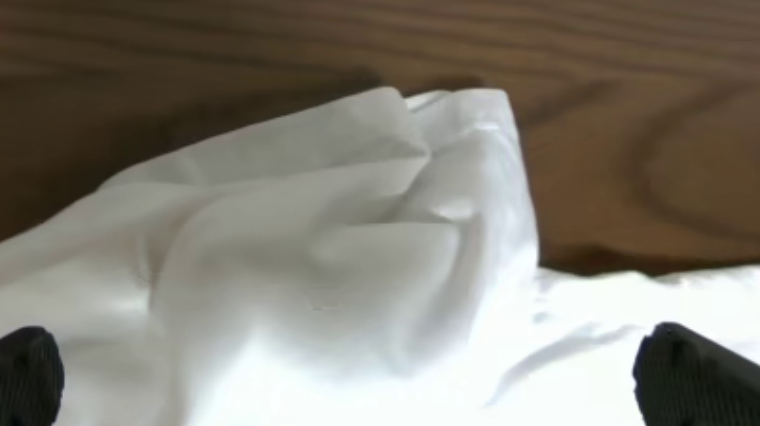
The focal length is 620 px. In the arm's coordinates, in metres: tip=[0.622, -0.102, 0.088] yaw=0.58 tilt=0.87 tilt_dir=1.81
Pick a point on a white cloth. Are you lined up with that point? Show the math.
White cloth: at (311, 320)
Spot straight below the gripper: (251, 359)
Gap right in the picture ≈ 0.015 m
Gap up in the picture ≈ 0.009 m
Picture right, in the arm's axes = (cos(yaw), sin(yaw)) = (cos(0.58), sin(0.58)) = (0.836, 0.548)
Picture up, in the arm's axes = (-sin(yaw), cos(yaw)) = (-0.548, 0.836)
Move = gap right × picture right + gap up × picture up = 0.015 × (0.836, 0.548) + 0.009 × (-0.548, 0.836) = (0.008, 0.016) m
New position = tip + move = (0.622, -0.102) + (0.008, 0.016) = (0.630, -0.086) m
Distance to move = √(0.008² + 0.016²) = 0.018 m
Lined up (within 0.02 m)? 0.018 < 0.02, so yes
